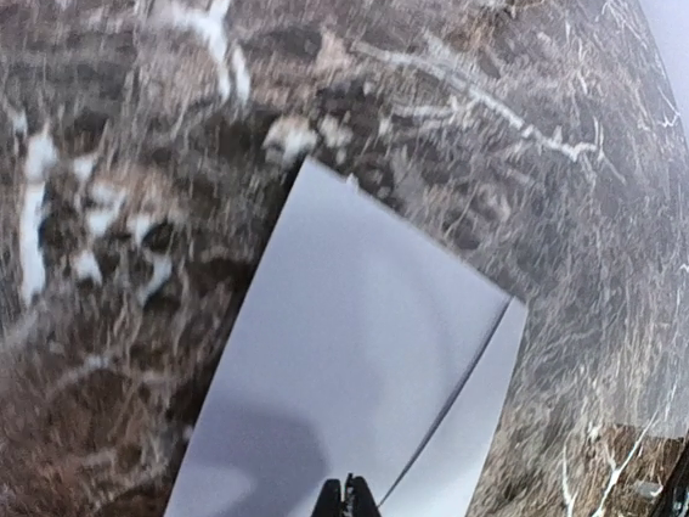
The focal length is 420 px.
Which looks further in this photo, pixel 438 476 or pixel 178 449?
pixel 438 476

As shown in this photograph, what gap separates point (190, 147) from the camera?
9.7 centimetres

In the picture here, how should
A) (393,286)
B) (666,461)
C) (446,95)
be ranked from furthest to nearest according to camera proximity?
1. (666,461)
2. (446,95)
3. (393,286)

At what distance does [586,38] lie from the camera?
9.92 inches

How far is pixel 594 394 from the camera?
19.7 cm

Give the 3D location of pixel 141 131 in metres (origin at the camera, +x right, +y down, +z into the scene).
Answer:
(-0.049, -0.031, 0.091)

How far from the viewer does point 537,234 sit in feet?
0.567

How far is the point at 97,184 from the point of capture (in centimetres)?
8.4

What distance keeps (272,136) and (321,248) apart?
3.4 cm

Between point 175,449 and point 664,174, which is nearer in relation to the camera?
point 175,449

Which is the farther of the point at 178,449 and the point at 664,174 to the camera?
the point at 664,174

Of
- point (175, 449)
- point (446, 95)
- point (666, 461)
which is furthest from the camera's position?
point (666, 461)

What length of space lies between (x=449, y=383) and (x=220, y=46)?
0.418 ft

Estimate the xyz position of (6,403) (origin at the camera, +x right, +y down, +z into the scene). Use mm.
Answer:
(-75, 32, 68)

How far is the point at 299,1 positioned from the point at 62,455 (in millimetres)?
145

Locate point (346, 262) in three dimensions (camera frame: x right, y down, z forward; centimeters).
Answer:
(0.1, 0.1, 11.8)

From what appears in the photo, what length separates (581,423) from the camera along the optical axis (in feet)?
0.617

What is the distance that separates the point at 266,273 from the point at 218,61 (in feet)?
0.197

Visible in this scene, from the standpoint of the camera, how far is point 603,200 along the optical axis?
221mm

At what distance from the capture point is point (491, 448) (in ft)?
0.480

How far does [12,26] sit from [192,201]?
0.072 metres

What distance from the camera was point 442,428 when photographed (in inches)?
5.19
